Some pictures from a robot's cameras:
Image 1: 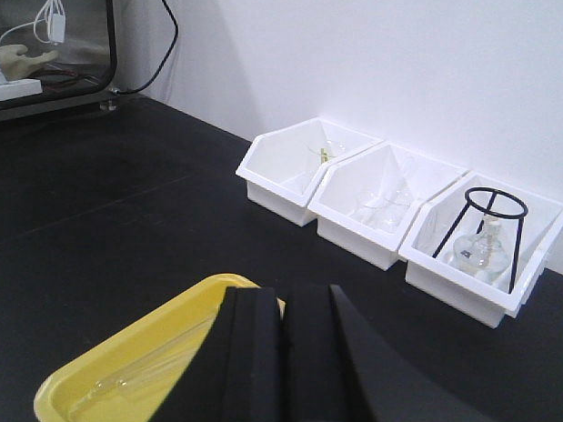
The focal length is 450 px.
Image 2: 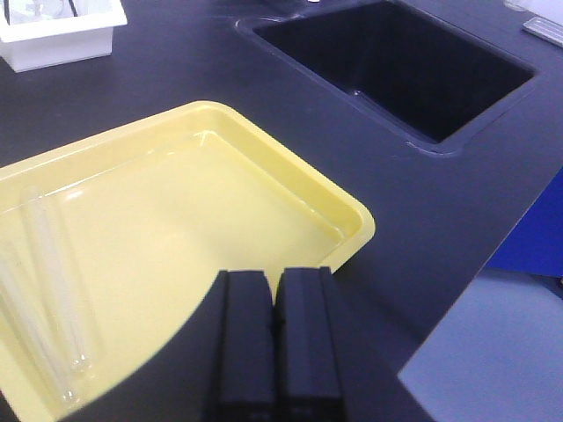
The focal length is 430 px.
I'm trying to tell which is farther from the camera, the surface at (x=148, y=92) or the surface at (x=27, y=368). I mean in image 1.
the surface at (x=148, y=92)

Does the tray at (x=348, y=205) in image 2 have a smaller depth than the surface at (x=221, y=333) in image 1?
no

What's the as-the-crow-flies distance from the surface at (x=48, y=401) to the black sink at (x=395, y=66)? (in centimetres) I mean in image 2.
roughly 106.0 cm

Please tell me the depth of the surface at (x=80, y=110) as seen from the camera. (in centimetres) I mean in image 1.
roughly 111.7 cm

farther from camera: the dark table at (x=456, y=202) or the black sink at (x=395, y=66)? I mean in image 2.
the black sink

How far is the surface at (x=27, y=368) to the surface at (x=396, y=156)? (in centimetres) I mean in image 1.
roughly 64.6 cm

